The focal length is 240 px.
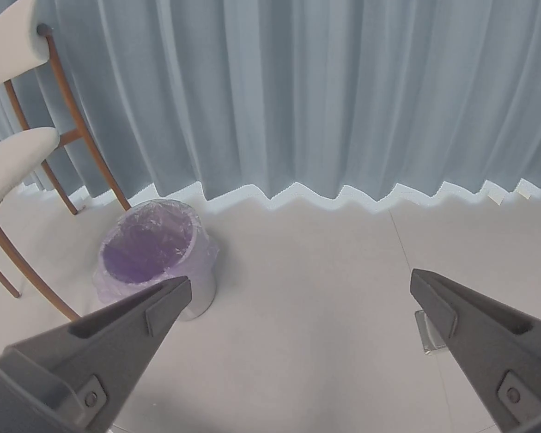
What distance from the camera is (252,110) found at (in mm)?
654

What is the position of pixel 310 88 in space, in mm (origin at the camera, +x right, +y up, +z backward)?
(108, 355, -598)

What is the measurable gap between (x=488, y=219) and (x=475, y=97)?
46.1 centimetres

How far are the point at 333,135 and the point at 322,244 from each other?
332mm

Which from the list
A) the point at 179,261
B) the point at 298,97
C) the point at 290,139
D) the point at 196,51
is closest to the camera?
the point at 179,261

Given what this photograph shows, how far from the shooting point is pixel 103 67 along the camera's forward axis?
60.9 cm

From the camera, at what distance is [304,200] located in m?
0.875

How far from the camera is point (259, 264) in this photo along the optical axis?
28.13 inches

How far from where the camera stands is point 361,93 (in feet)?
1.866

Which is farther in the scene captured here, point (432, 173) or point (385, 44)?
point (432, 173)

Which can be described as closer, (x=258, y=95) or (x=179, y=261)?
(x=179, y=261)

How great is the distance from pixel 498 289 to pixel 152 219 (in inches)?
37.41

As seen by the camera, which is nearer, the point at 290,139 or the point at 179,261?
the point at 179,261

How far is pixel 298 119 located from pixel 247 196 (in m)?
0.362

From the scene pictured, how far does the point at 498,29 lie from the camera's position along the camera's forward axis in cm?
32.6

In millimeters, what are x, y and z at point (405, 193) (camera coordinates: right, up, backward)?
(519, 72, -830)

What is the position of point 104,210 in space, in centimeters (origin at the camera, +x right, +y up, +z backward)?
(-70.7, -0.5, -93.2)

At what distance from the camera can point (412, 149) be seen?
679mm

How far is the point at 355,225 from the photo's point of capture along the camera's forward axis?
76.7 centimetres

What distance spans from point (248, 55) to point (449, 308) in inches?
25.55

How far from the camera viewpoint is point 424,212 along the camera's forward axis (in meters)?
0.756

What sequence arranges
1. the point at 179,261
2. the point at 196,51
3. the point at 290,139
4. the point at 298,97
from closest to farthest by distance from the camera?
1. the point at 179,261
2. the point at 196,51
3. the point at 298,97
4. the point at 290,139

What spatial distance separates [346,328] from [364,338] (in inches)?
1.90
